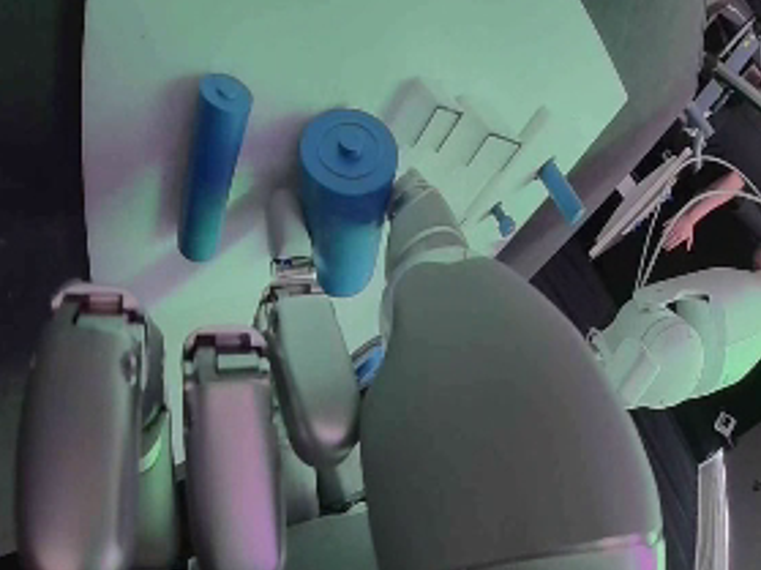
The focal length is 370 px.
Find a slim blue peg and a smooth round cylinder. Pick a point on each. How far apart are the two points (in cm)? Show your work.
Slim blue peg: pixel (211, 165), depth ≈ 8.9 cm
Smooth round cylinder: pixel (345, 195), depth ≈ 10.8 cm
Gap in the image plane ≈ 3.4 cm
Depth gap = 10.8 − 8.9 = 1.9 cm
Total distance = √(gap in the image plane² + depth gap²) = √(3.4² + 1.9²) = 3.9 cm
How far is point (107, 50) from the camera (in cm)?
6.3
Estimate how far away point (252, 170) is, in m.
0.119
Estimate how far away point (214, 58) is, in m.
0.082
